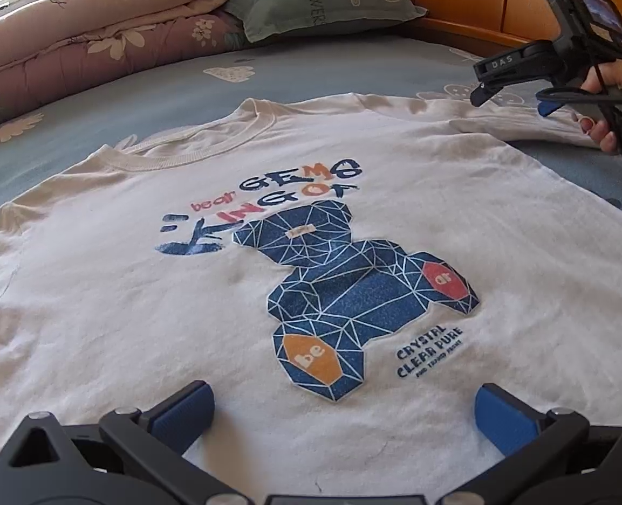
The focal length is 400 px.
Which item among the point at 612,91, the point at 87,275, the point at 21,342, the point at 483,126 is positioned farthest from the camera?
the point at 483,126

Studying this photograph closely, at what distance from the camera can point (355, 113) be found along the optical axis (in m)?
0.386

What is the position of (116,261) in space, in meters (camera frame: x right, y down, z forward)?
(-0.115, 0.003, 0.219)

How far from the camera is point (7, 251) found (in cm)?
23.8

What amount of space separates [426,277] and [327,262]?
51 millimetres

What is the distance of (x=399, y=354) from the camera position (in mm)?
159

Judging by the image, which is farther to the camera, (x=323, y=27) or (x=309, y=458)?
(x=323, y=27)

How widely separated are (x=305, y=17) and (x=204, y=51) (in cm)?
22.1

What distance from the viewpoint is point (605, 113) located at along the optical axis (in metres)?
0.257

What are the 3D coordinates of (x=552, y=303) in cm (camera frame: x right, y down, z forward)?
(12.4, 2.4, 17.9)

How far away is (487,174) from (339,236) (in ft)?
0.468

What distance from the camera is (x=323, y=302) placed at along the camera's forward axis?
18.5 centimetres

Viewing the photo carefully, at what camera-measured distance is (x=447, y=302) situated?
182 mm

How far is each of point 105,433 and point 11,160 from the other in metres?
0.486

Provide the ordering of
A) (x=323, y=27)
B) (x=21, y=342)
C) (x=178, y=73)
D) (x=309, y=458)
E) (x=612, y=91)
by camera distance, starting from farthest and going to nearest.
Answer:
(x=323, y=27), (x=178, y=73), (x=612, y=91), (x=21, y=342), (x=309, y=458)

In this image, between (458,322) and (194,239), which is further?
(194,239)

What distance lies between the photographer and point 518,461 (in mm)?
65

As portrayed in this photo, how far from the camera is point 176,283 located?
0.201 meters

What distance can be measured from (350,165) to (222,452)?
0.723 ft

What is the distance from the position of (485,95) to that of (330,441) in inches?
14.56

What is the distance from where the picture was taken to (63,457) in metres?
0.065

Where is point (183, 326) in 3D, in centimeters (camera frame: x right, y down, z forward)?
(-5.9, 3.3, 17.7)
